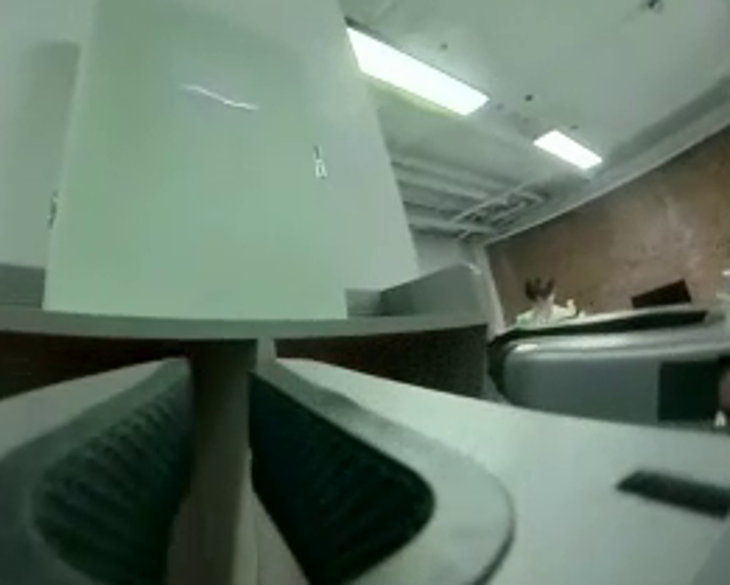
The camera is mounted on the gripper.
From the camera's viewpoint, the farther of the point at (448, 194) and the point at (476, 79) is the point at (448, 194).
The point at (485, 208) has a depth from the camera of 5.64 m.
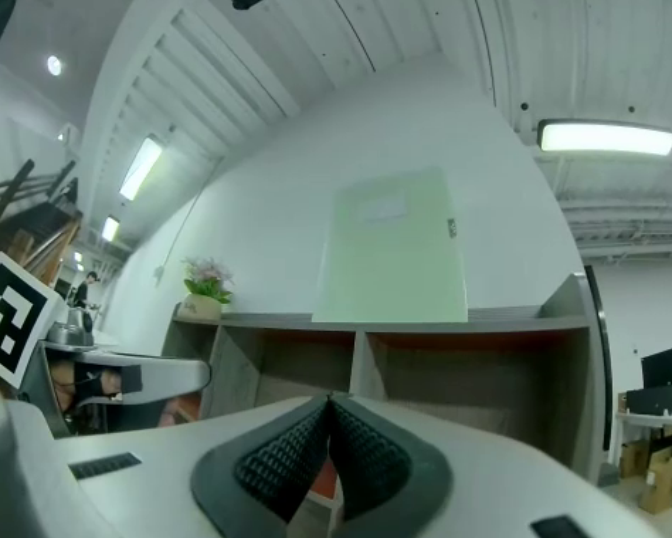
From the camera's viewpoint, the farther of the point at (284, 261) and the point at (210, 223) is the point at (210, 223).
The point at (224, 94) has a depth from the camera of 1.45 m.
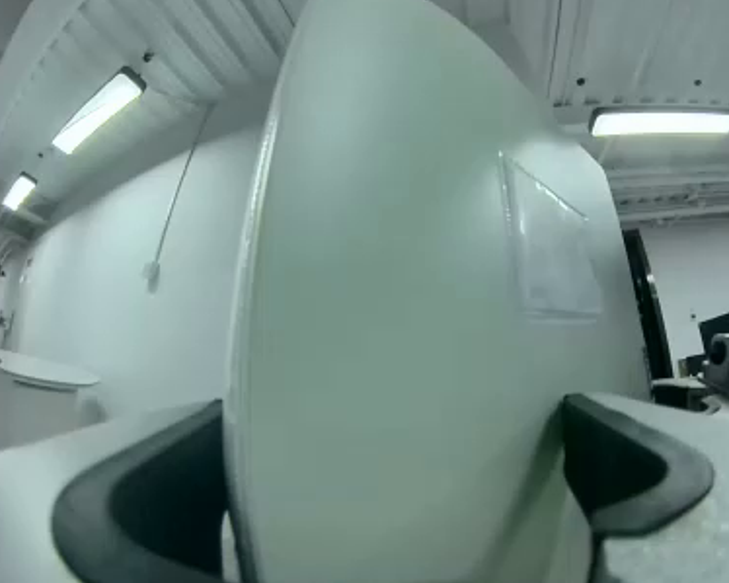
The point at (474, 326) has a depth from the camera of 0.09 m.
